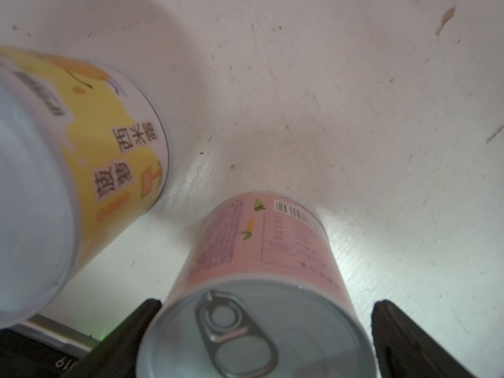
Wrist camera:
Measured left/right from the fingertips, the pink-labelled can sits 0.4 centimeters left.
